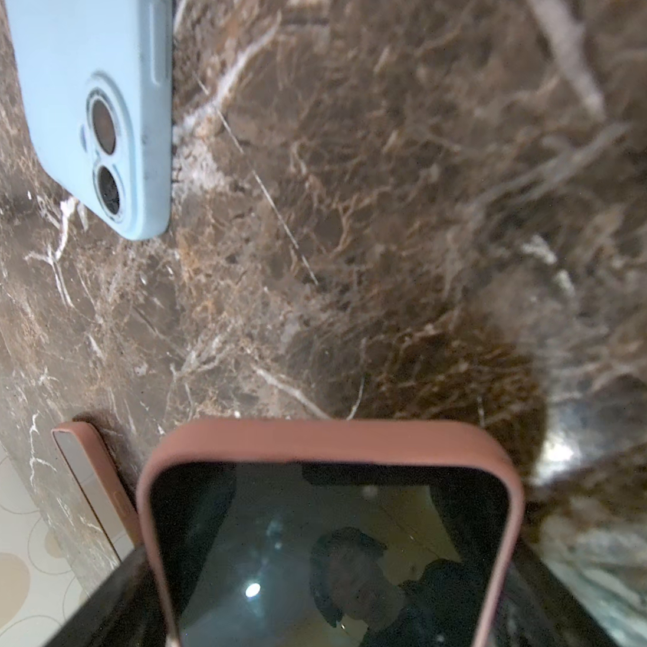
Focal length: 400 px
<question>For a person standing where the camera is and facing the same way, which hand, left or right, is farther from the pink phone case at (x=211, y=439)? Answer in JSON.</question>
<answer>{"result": "right"}</answer>
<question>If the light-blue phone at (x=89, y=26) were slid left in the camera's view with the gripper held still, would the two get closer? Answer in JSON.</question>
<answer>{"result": "no"}</answer>
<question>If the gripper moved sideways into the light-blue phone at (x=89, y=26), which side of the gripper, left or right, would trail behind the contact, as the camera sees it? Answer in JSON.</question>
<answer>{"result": "right"}</answer>
